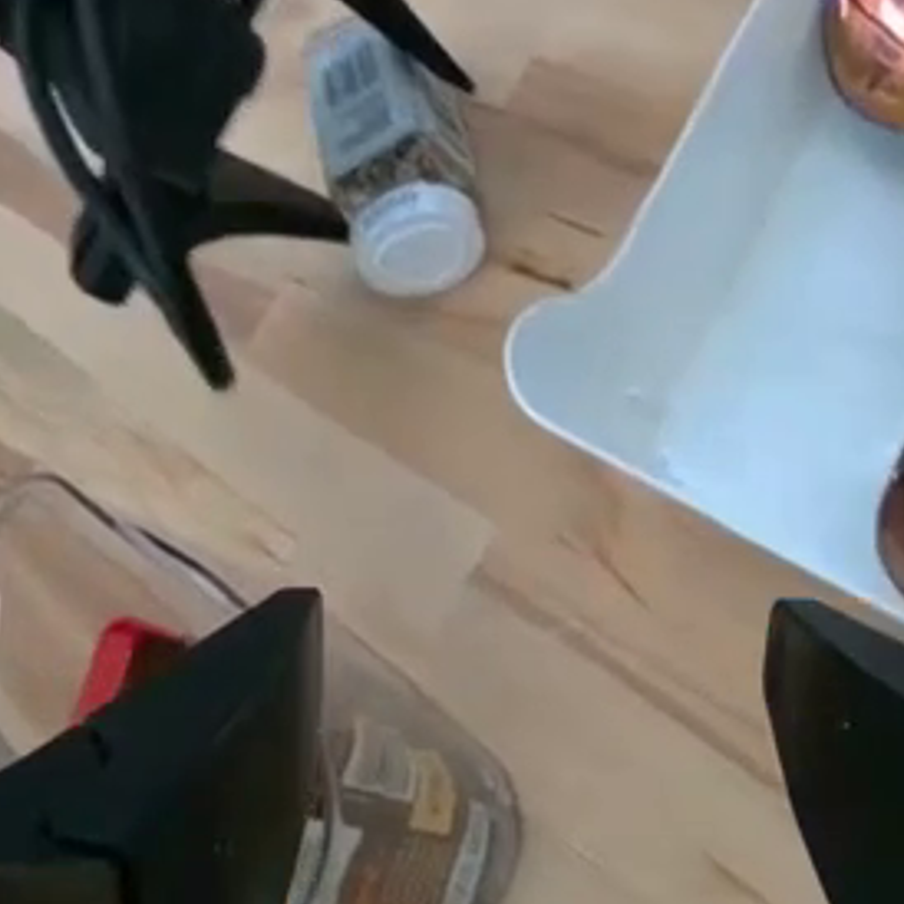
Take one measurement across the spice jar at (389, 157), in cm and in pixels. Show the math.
Real size ≈ 5.1 cm
Edge pixels: (324, 172), (465, 140)
Size in the image = √((465 − 324)² + (172 − 140)²) = 145 px
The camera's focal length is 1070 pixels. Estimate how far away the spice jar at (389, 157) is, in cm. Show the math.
Depth = focal length × real size / size in the image = 1070 × 5.1 / 145 = 37.6 cm
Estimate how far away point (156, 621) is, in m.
0.422
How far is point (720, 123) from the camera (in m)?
0.295
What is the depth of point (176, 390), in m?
0.456
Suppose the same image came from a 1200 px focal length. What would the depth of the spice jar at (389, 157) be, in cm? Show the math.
Depth = focal length × real size / size in the image = 1200 × 5.1 / 145 = 42.2 cm
